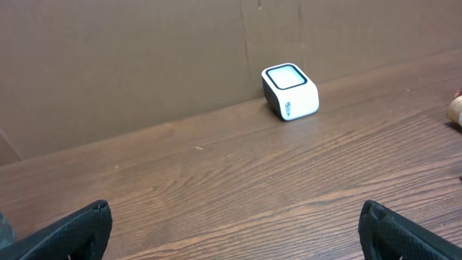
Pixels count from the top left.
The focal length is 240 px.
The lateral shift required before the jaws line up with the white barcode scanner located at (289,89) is 120 mm to the right.
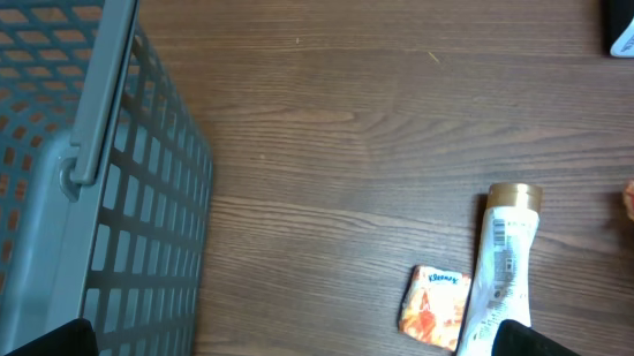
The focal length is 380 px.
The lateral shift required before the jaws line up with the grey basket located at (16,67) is 274 mm to the left.
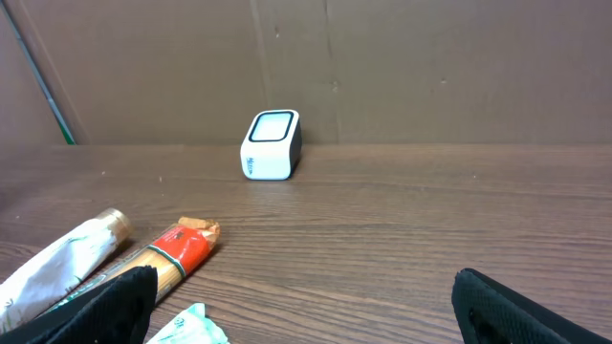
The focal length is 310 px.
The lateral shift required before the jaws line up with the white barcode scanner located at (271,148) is 57 mm to the left.
